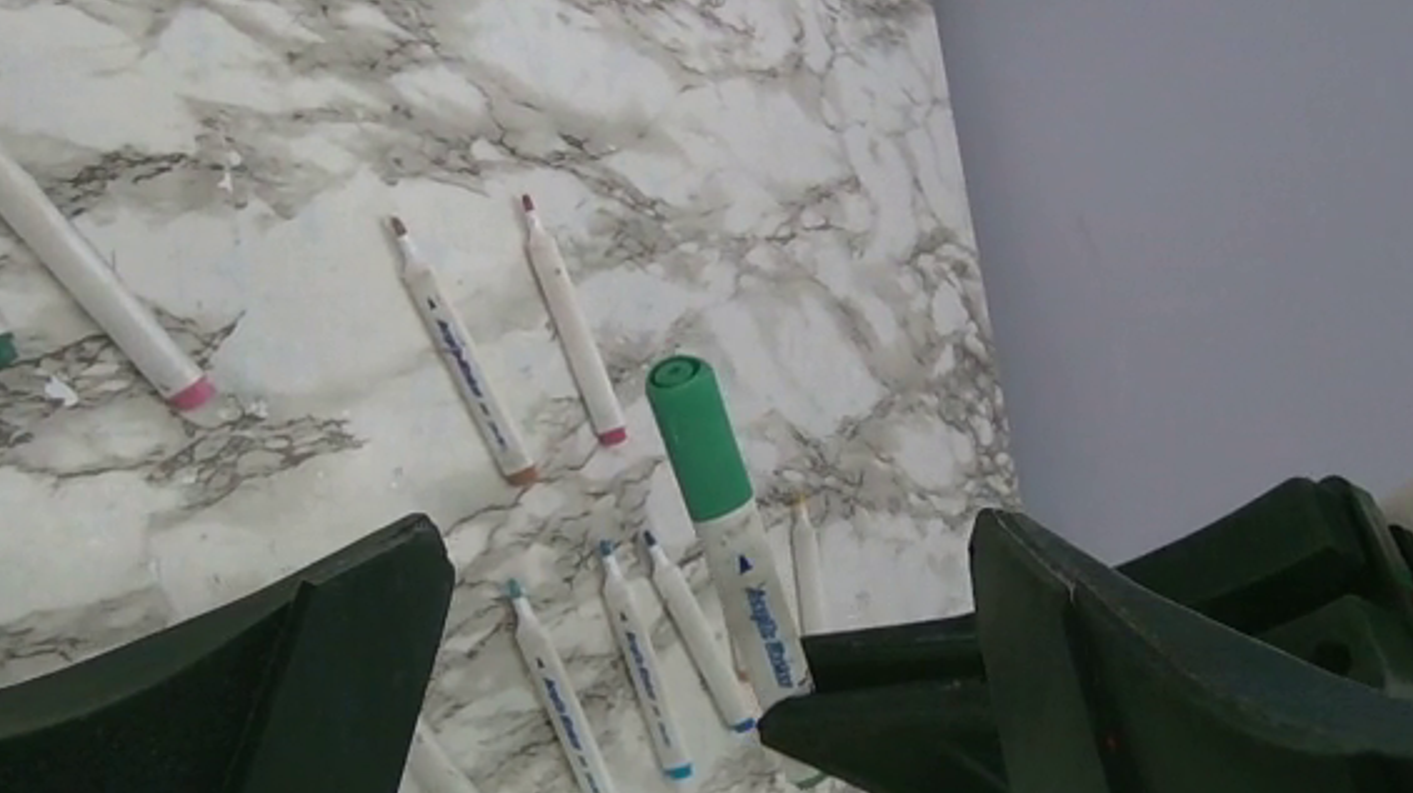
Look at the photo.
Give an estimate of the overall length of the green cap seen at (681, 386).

3.1 cm

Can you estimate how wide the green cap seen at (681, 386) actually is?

1.1 cm

